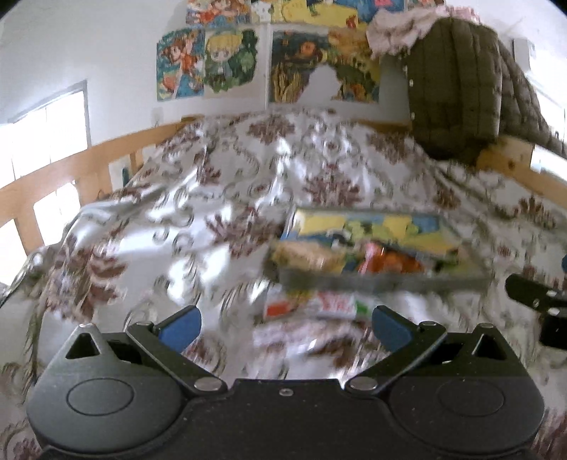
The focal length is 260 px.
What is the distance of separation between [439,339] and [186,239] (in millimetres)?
396

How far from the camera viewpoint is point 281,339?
0.254 meters

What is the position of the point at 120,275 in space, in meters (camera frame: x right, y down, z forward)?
(-0.202, 0.038, 0.275)

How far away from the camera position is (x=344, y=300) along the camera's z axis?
0.328 m

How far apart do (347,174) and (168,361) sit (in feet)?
2.398

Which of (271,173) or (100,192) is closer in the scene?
(100,192)

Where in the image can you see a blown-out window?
(46, 135)

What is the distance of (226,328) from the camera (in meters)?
0.299

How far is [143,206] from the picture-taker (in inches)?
15.64

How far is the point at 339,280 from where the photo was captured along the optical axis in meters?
0.365

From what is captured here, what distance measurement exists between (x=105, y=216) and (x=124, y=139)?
0.302 meters

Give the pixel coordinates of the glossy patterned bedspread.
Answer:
[219,183]

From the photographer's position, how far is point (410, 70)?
814 millimetres

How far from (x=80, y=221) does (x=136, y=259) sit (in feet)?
0.570

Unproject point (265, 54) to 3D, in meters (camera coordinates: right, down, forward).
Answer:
(-0.097, -0.884, 0.998)

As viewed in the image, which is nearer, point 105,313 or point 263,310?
point 105,313

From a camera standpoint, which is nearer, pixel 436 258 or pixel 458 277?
pixel 458 277

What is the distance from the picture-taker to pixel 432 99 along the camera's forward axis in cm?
78.1

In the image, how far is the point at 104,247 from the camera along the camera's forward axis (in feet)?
0.971
